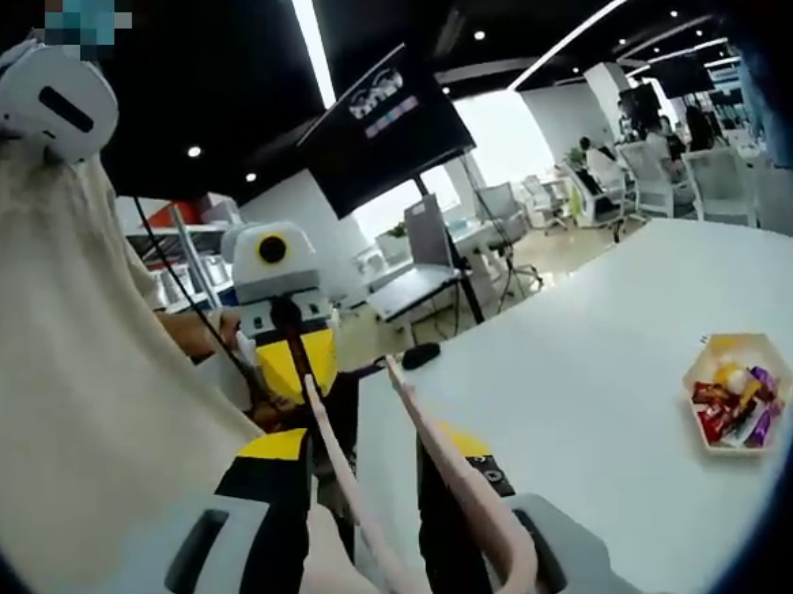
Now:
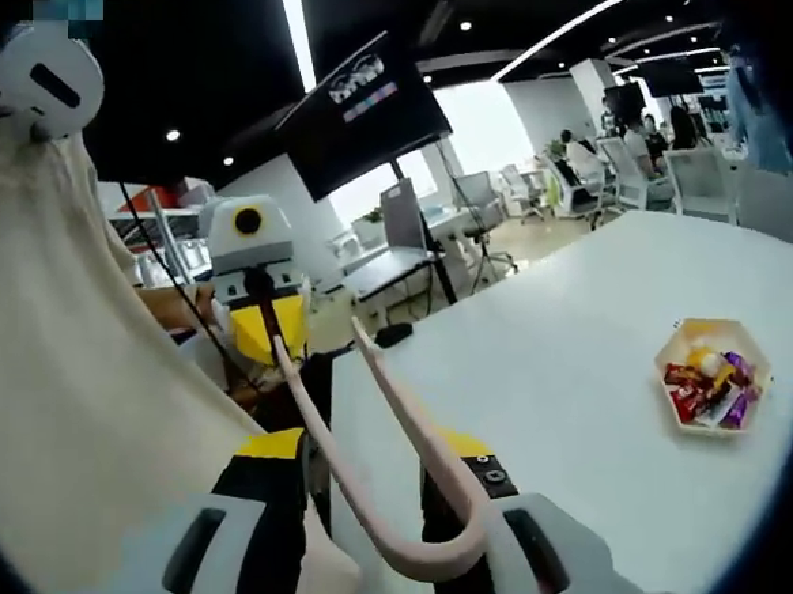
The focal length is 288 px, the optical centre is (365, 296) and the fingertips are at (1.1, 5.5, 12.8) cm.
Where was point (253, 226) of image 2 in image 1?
[278, 254]
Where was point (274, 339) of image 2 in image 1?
[304, 378]
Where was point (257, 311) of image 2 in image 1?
[285, 347]
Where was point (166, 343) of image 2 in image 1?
[187, 372]
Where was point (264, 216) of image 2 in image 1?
[289, 244]
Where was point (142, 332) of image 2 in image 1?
[165, 361]
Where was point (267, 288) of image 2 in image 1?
[294, 320]
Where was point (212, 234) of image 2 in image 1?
[236, 262]
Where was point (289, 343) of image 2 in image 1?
[320, 382]
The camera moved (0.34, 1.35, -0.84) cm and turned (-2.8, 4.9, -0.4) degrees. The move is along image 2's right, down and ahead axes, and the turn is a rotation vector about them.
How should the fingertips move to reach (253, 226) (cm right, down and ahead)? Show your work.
Match in image 1: (278, 254)
Lens distortion: too large to triangulate
Depth by eye ≈ 23.3 cm
Right of the camera ≈ -9.8 cm
Down from the camera ≈ -6.2 cm
From the fingertips = (right, down, depth) - fingertips = (-9.8, -6.2, 23.3) - (1.1, 5.5, 12.8) = (-10.9, -11.7, 10.5) cm
If I closed now, would that point be between the fingertips? no
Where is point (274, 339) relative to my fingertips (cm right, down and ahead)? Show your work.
Match in image 1: (304, 378)
Lens distortion: too large to triangulate
Depth by eye ≈ 15.2 cm
Right of the camera ≈ -5.0 cm
Down from the camera ≈ 2.3 cm
From the fingertips = (right, down, depth) - fingertips = (-5.0, 2.3, 15.2) - (1.1, 5.5, 12.8) = (-6.1, -3.2, 2.4) cm
If I closed now, would that point be between the fingertips? no
